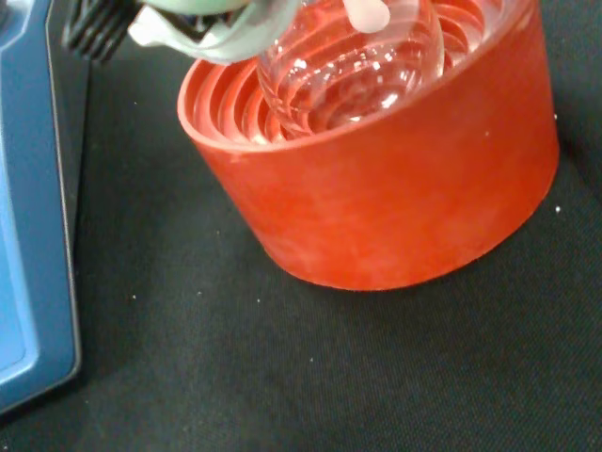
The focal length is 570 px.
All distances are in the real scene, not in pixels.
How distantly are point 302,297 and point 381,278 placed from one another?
25 mm

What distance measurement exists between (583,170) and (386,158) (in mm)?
63

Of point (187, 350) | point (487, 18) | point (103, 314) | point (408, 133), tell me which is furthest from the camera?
point (103, 314)

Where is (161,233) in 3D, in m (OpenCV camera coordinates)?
(-0.050, 0.002, 0.203)

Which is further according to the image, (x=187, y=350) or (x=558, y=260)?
(x=187, y=350)

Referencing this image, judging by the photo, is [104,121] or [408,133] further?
[104,121]

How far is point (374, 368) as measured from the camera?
13.4cm

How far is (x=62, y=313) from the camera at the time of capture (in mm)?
161

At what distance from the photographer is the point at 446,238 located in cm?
13.6

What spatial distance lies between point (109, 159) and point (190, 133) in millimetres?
128

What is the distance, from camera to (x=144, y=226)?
8.27 inches

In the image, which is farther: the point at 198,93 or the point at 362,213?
the point at 198,93

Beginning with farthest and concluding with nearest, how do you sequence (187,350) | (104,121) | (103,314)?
(104,121), (103,314), (187,350)

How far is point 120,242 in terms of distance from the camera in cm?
20.9

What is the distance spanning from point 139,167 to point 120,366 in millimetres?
99

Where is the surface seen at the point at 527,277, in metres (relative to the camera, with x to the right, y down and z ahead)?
(0.052, 0.012, 0.135)

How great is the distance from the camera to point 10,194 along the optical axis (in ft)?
0.547

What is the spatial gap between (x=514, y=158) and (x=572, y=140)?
3.7cm

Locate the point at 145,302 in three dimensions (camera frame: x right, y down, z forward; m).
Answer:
(-0.050, 0.024, 0.181)

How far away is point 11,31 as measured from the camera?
0.785 ft

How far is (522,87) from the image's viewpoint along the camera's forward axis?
0.126 m

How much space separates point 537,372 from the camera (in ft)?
0.392

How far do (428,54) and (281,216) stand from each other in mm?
56
